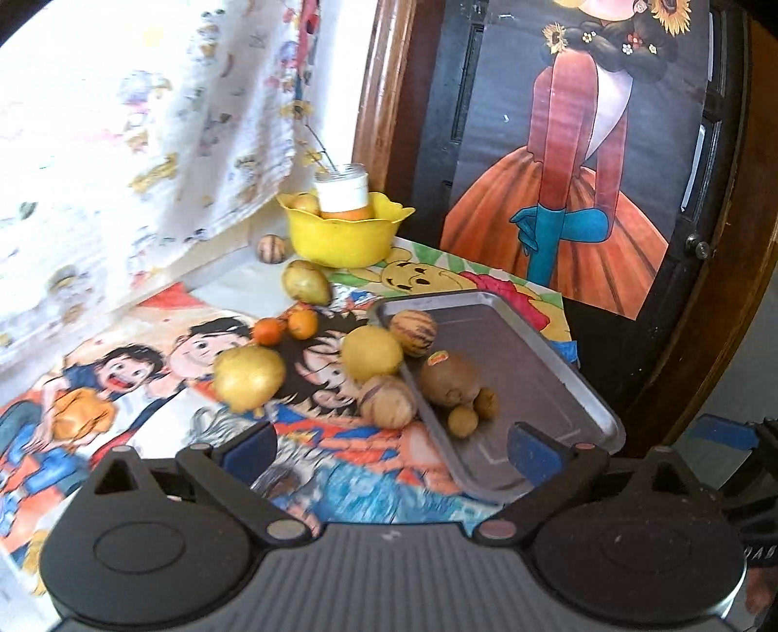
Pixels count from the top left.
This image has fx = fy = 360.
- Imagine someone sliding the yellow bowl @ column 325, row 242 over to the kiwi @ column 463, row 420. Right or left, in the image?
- right
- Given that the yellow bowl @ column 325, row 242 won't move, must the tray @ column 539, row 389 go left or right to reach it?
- left
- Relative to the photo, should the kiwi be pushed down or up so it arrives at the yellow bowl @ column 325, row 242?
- up
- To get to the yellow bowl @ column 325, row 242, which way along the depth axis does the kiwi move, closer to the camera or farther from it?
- farther
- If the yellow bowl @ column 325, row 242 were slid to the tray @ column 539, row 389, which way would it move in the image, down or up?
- down
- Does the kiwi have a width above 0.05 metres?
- nope
